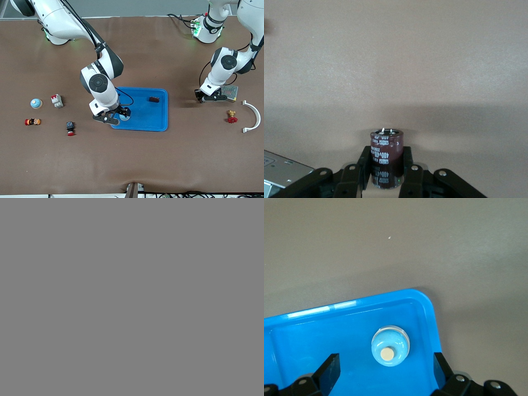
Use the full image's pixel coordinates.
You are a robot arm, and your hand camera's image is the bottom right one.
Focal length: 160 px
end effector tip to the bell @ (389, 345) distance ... 8 centimeters
